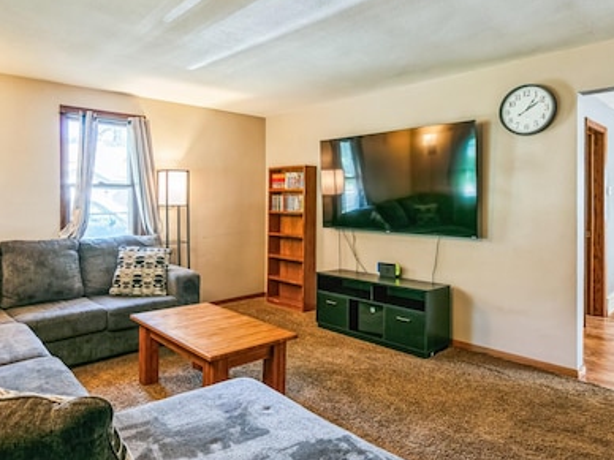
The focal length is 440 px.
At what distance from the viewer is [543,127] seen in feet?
10.9

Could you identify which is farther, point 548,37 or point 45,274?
point 45,274

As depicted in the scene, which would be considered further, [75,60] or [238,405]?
[75,60]

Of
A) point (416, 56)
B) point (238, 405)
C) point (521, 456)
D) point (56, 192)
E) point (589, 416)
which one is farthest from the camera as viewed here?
point (56, 192)

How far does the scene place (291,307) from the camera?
17.0 ft

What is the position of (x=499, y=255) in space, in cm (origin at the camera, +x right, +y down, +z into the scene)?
(152, 18, 365)

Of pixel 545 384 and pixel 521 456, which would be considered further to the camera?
pixel 545 384

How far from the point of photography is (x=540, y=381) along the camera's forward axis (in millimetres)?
3240

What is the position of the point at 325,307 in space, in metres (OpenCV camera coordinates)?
(0.16, 0.74, 4.39)

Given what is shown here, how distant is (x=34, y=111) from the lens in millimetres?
3729

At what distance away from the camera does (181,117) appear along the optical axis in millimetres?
4774

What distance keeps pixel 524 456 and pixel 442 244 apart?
1.94m

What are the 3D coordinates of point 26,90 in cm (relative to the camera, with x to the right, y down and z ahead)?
(-252, -125, 367)

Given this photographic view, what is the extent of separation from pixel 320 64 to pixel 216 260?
275 centimetres

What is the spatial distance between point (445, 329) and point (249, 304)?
234 centimetres

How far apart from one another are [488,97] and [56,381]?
357cm

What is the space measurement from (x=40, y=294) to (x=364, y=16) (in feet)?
10.5

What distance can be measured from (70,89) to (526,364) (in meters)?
4.56

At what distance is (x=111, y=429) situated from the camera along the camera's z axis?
0.94m

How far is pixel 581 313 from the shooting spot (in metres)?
3.41

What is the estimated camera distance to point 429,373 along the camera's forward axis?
3336 mm

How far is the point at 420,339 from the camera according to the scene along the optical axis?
3.67 m

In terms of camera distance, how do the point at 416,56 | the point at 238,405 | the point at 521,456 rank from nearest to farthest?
the point at 238,405 → the point at 521,456 → the point at 416,56
